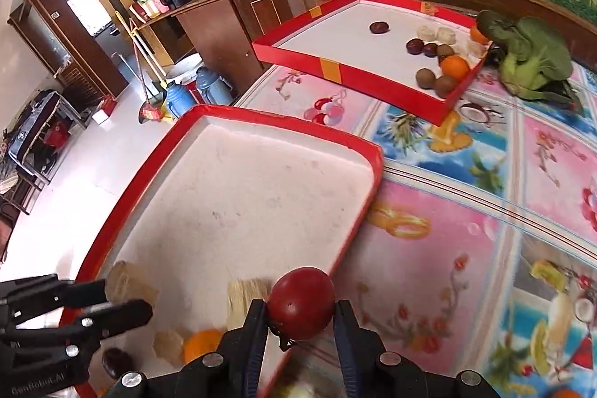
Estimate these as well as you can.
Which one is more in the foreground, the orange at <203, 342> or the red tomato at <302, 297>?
red tomato
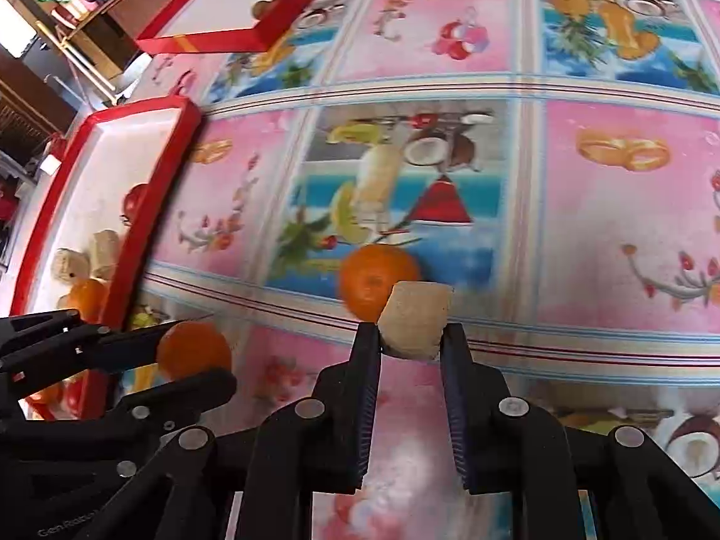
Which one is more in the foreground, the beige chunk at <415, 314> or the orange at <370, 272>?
beige chunk
